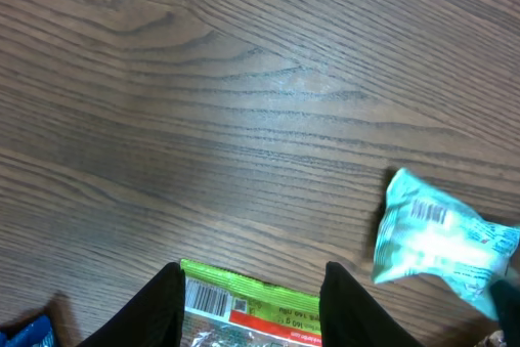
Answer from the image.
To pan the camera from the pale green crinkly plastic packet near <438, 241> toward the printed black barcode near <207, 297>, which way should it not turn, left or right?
right
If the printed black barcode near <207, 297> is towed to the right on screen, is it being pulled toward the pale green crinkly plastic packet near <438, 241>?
yes
